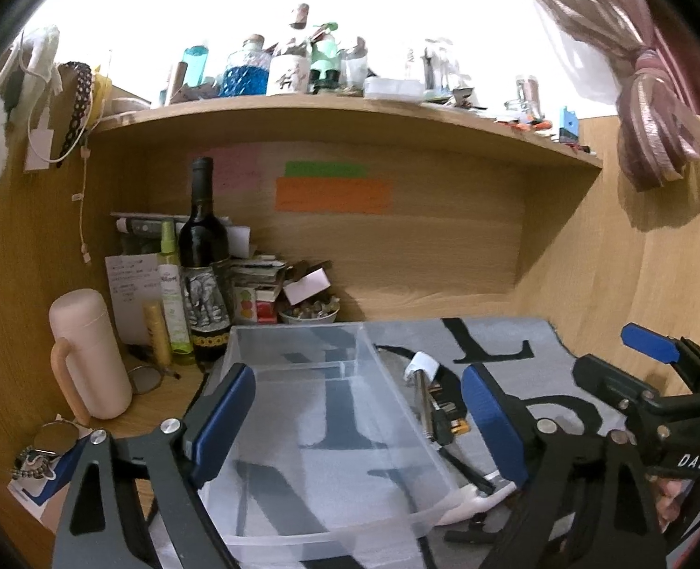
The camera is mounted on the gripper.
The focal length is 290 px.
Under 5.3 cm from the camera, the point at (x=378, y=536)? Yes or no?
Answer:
No
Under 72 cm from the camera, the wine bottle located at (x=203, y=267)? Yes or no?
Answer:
Yes
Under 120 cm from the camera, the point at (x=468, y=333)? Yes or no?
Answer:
Yes
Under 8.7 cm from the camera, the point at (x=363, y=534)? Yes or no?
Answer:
No
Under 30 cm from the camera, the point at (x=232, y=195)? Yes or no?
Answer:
No
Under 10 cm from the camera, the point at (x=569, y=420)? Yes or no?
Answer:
No
